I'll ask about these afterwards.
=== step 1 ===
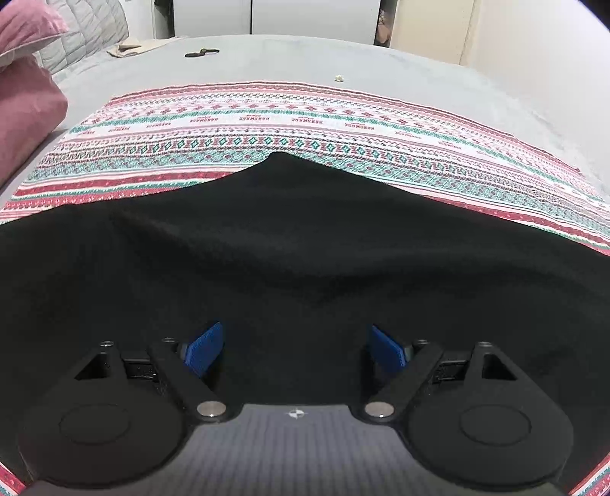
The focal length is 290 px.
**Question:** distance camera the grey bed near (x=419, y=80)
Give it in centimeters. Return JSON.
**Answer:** {"estimate_cm": 61.2}

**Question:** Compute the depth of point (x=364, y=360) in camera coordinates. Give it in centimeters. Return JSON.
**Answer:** {"estimate_cm": 15.1}

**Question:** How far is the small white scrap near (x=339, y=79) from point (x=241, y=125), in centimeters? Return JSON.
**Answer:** {"estimate_cm": 31.7}

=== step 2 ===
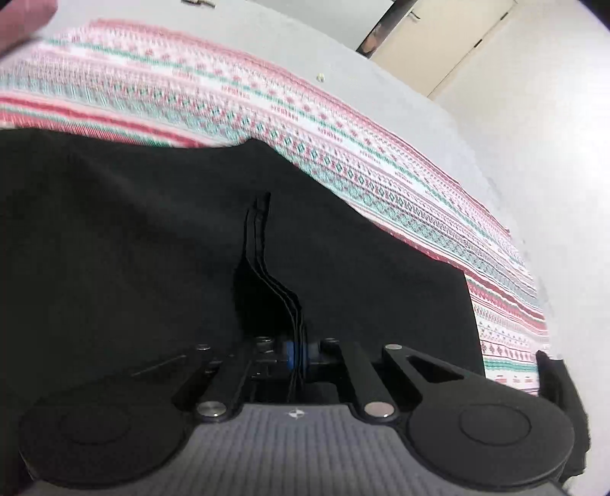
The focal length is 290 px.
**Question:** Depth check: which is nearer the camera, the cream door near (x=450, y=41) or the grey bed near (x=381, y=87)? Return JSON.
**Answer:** {"estimate": "grey bed"}

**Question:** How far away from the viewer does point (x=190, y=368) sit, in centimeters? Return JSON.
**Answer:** {"estimate_cm": 8.1}

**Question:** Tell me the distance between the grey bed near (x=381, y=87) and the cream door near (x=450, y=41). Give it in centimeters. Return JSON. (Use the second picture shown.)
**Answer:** {"estimate_cm": 204.6}

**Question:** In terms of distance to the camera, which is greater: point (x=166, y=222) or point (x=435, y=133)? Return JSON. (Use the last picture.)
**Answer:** {"estimate": "point (x=435, y=133)"}

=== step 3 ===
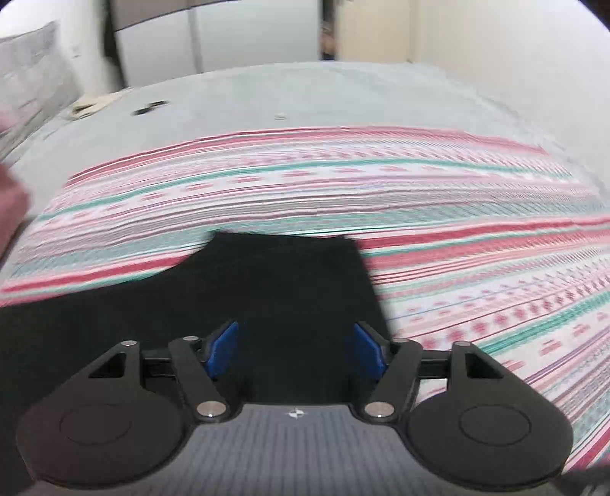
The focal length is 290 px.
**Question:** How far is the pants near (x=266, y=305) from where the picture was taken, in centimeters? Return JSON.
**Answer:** {"estimate_cm": 24.8}

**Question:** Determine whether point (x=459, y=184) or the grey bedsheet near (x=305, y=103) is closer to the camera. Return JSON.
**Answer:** {"estimate": "point (x=459, y=184)"}

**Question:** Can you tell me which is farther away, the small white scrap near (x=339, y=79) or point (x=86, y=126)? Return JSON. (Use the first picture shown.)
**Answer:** {"estimate": "small white scrap near (x=339, y=79)"}

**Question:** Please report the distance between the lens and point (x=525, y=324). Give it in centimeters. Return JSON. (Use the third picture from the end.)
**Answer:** {"estimate_cm": 17.1}

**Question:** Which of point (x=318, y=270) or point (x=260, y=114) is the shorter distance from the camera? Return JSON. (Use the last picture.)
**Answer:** {"estimate": "point (x=318, y=270)"}

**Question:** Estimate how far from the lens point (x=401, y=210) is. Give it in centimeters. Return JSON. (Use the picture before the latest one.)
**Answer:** {"estimate_cm": 35.6}

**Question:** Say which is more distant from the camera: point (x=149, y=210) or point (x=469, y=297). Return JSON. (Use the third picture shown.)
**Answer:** {"estimate": "point (x=149, y=210)"}

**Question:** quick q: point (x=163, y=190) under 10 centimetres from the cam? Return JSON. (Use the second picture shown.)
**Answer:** {"estimate": false}

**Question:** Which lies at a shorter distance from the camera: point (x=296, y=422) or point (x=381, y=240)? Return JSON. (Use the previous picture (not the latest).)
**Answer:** {"estimate": "point (x=296, y=422)"}

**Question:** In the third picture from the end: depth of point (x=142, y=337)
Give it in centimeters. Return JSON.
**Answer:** {"estimate_cm": 14.6}

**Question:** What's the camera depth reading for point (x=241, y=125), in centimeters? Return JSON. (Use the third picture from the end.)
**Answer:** {"estimate_cm": 32.6}

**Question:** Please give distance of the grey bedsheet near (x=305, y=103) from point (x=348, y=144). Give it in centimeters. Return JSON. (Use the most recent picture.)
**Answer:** {"estimate_cm": 27.8}

